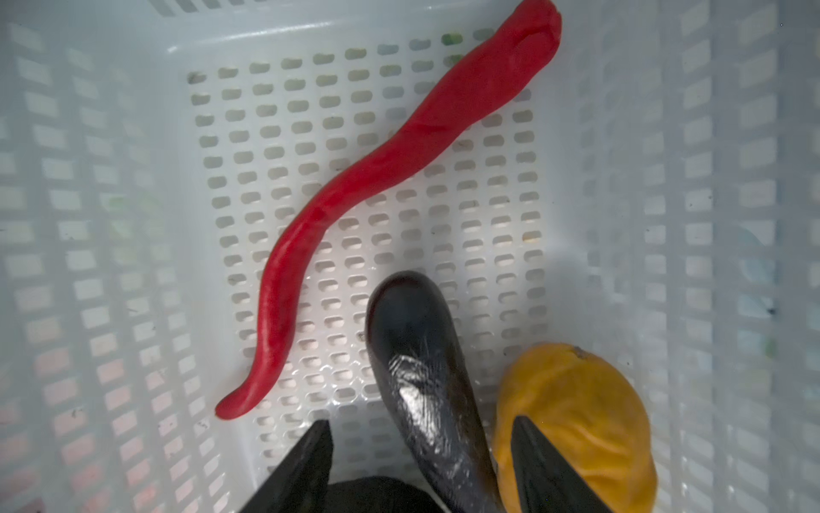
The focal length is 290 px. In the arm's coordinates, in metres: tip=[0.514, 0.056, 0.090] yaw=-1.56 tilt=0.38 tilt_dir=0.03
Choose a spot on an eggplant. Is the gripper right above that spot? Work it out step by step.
Eggplant: pixel (412, 338)
Where the gripper would land: (414, 402)
Gap right in the picture ≈ 0.000 m
Gap up in the picture ≈ 0.024 m
Picture right, in the arm's axes = (cos(yaw), sin(yaw)) = (cos(-1.56), sin(-1.56)) = (0.011, -1.000)
Picture up, in the arm's axes = (-sin(yaw), cos(yaw)) = (1.000, 0.011)
Move = gap right · picture right + gap up · picture up = 0.000 · (0.011, -1.000) + 0.024 · (1.000, 0.011) = (0.024, 0.000) m
Target = tip + move = (0.514, 0.056) + (0.024, 0.000) = (0.538, 0.056) m
Distance to move = √(0.024² + 0.000²) = 0.024 m
Lined up (within 0.02 m)? 0.024 ≥ 0.02, so no
